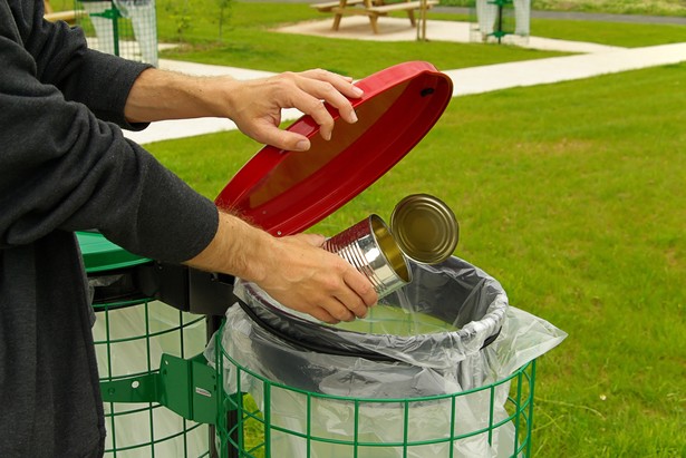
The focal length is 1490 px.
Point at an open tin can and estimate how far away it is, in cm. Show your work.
Position in the image: (398, 241)
Opposite edges: (346, 260), (456, 220)
Span in the image = √((456 - 346)² + (260 - 220)²) = 117 px
True span ≈ 12.6 cm
Distance from the camera = focal length · true span / span in the image = 1490 · 12.6 / 117 = 160.5 cm
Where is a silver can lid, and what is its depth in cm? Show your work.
Position in the image: (425, 229)
Opposite edges: (401, 201), (448, 256)
Span in the image = √((448 - 401)² + (256 - 201)²) = 72 px
True span ≈ 8.0 cm
Distance from the camera = focal length · true span / span in the image = 1490 · 8.0 / 72 = 165.6 cm
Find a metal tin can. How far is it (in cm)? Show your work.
Position in the image: (373, 254)
Opposite edges: (345, 230), (406, 283)
Span in the image = √((406 - 345)² + (283 - 230)²) = 81 px
True span ≈ 8.3 cm
Distance from the camera = focal length · true span / span in the image = 1490 · 8.3 / 81 = 152.7 cm
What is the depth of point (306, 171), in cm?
165.0
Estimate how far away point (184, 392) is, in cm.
166.5
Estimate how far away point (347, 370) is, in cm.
146.6
